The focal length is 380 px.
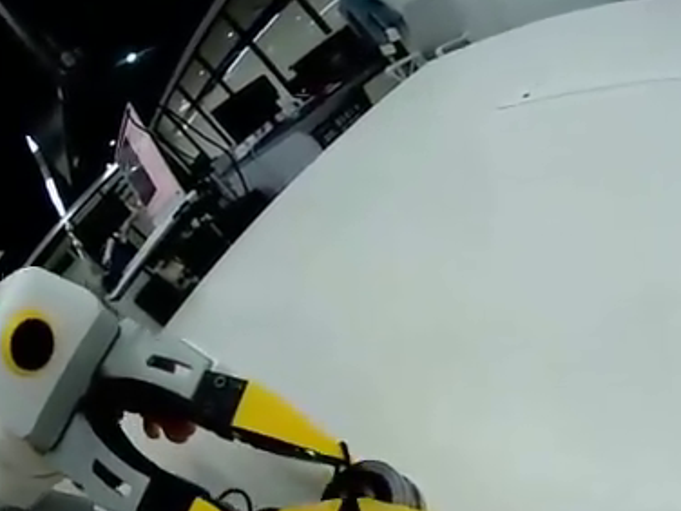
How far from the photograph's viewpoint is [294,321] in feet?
1.011

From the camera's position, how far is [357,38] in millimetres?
2392

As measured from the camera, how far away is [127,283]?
0.629 meters

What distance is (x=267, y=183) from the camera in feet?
8.404

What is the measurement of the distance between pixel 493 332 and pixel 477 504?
0.084 m

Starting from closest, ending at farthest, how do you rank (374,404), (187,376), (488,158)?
1. (187,376)
2. (374,404)
3. (488,158)

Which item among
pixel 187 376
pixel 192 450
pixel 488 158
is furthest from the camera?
pixel 488 158

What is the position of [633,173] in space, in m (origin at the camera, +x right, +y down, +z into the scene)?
(0.181, -0.061, 0.186)

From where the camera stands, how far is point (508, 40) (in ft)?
2.290

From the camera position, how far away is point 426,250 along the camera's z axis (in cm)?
26.5

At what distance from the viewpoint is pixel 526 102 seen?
0.366 metres

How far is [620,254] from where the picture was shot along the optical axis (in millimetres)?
153

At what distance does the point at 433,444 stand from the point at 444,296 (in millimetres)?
93

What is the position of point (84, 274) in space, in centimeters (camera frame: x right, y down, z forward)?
(-383.4, 12.9, 483.1)

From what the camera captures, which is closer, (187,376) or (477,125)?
(187,376)

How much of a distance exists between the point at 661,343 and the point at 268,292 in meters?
0.347

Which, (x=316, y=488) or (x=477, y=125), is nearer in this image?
(x=316, y=488)

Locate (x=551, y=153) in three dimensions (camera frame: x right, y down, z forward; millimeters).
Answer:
(162, -86, 261)

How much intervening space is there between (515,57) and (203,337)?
0.648 m

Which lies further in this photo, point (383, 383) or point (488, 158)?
point (488, 158)

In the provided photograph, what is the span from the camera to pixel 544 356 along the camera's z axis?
0.472 feet

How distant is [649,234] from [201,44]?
204.90 inches

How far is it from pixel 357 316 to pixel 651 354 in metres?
0.184
